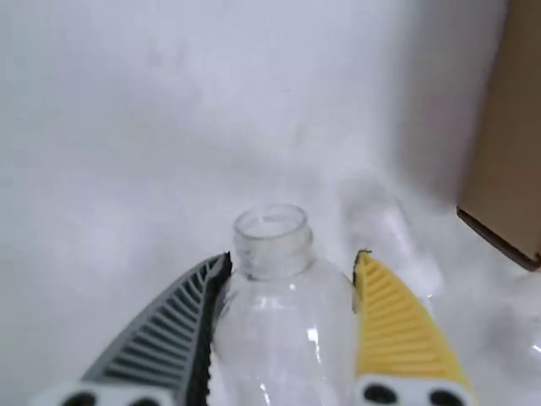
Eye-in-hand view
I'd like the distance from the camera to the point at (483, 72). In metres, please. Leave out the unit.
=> 0.151
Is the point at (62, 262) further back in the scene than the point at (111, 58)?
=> Yes.
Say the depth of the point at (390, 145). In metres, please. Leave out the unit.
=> 0.162
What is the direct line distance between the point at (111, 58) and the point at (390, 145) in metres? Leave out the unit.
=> 0.119
